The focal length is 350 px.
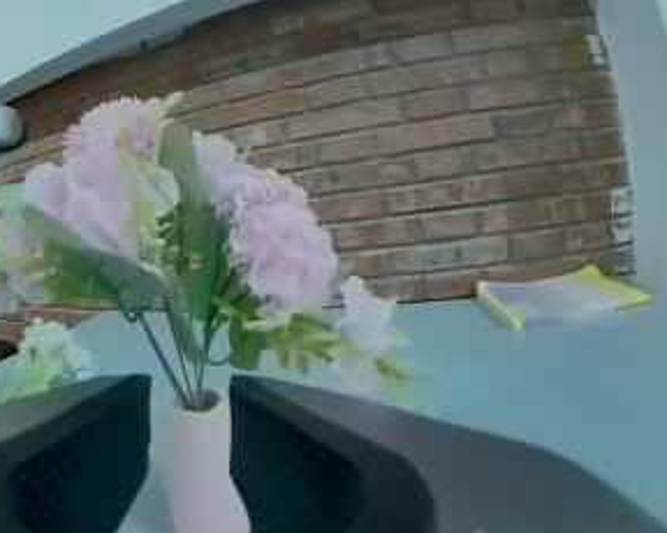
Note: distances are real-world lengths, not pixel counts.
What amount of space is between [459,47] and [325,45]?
10.70 inches

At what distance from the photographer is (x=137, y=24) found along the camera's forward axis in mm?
541

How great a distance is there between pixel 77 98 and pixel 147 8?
366mm

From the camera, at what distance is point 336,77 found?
26.61 inches

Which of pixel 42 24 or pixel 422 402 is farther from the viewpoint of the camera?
pixel 42 24

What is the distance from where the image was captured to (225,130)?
70.2cm

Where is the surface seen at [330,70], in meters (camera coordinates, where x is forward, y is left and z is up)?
(0.673, -0.015, 0.394)

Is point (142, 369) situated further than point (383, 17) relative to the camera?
No

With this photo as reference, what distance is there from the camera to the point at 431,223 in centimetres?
73.0

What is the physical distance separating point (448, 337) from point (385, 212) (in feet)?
0.882

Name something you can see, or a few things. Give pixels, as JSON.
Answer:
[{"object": "small pale pink vase", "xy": [204, 504]}]

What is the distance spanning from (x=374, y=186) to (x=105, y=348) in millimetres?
617

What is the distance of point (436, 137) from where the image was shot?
27.40 inches

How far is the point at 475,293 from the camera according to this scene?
2.466 feet

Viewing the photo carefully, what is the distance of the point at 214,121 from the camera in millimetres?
698

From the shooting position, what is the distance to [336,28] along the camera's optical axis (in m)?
0.652

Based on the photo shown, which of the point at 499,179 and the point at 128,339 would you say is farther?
the point at 499,179

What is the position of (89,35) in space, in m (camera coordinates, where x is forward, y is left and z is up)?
(0.531, 0.498, 0.512)
